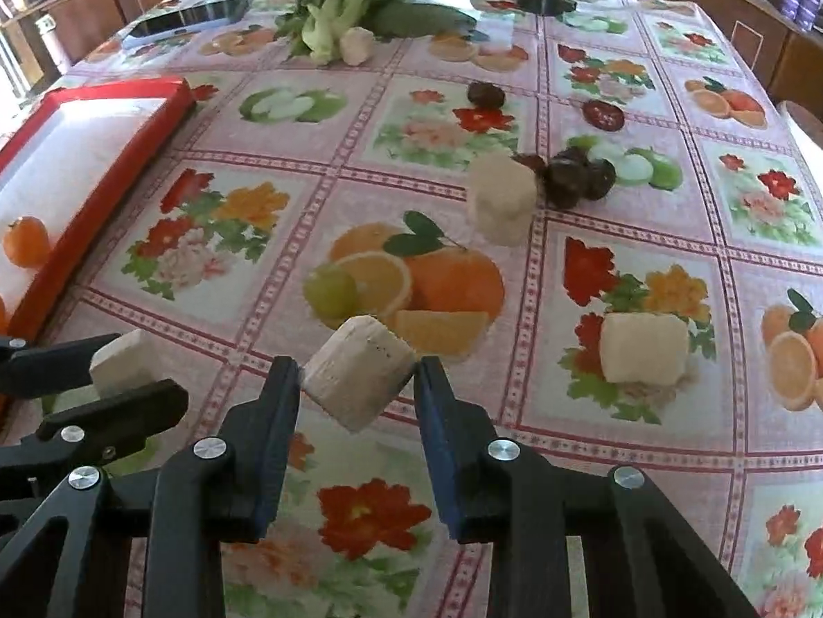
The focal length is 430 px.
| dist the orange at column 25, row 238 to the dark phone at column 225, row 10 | 37.4 cm |
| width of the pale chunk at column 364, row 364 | 2.8 cm |
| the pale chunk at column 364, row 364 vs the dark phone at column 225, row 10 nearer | the pale chunk |
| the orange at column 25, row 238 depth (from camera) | 22.1 cm |
